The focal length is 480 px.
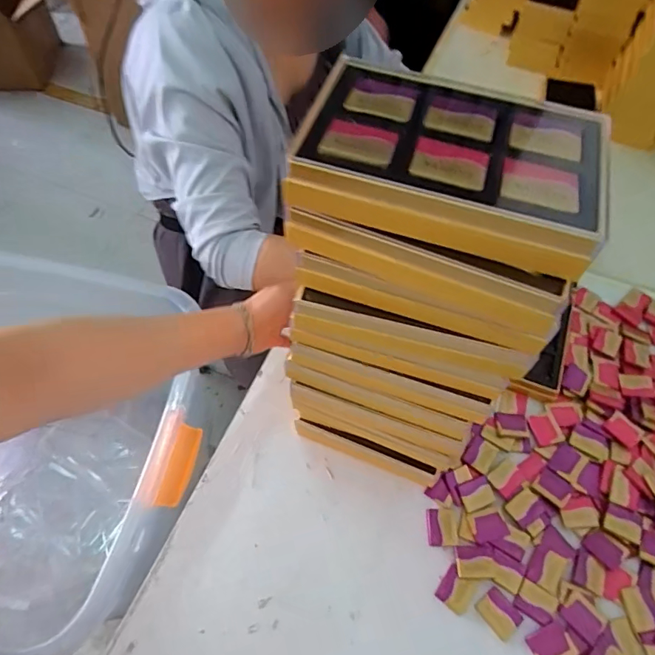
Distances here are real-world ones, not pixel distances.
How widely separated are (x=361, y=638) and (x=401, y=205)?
1.477 feet

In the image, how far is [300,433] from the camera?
0.597 metres

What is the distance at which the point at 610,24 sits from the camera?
0.956 metres

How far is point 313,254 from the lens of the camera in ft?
1.009

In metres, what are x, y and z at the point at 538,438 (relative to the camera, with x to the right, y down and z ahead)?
(0.265, 0.139, 0.598)

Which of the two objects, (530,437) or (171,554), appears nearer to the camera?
(171,554)

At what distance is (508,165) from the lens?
256mm

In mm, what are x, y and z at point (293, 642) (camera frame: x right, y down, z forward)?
(-35, 320, 483)

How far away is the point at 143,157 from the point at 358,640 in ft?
2.445

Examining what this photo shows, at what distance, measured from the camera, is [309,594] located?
1.660 feet

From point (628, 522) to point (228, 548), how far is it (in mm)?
453

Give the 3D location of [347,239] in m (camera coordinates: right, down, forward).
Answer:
(0.012, -0.052, 0.284)

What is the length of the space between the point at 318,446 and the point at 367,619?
0.621 ft

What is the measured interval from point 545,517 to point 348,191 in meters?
0.479

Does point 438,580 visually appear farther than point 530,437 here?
No

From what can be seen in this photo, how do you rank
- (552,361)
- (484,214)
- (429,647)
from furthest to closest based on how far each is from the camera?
(552,361)
(429,647)
(484,214)

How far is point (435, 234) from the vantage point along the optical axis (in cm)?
26.0

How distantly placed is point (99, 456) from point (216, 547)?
494 millimetres

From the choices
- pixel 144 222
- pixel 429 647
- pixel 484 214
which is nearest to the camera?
pixel 484 214

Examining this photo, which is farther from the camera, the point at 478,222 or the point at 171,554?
the point at 171,554

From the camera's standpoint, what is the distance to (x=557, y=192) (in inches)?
9.55

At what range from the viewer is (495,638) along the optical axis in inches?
19.27

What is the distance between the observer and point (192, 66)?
1.914 feet
